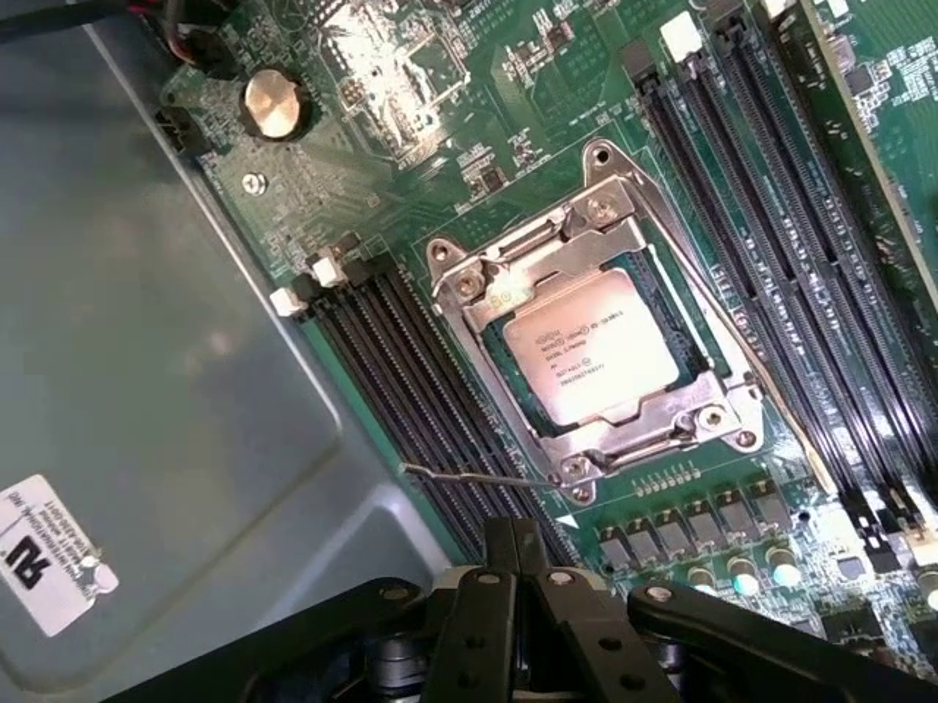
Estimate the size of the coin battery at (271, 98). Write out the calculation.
True size ≈ 2.1 cm
Opposite edges: (255, 72), (293, 132)
Size in the image = √((293 − 255)² + (132 − 72)²) = 71 px
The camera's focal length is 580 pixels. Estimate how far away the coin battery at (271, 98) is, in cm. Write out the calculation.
Distance from the camera = focal length × true size / size in the image = 580 × 2.1 / 71 = 17.2 cm
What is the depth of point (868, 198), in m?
0.129
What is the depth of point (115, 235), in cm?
16.4
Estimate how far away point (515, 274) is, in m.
0.172
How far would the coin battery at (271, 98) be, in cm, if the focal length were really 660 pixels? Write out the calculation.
Distance from the camera = focal length × true size / size in the image = 660 × 2.1 / 71 = 19.5 cm
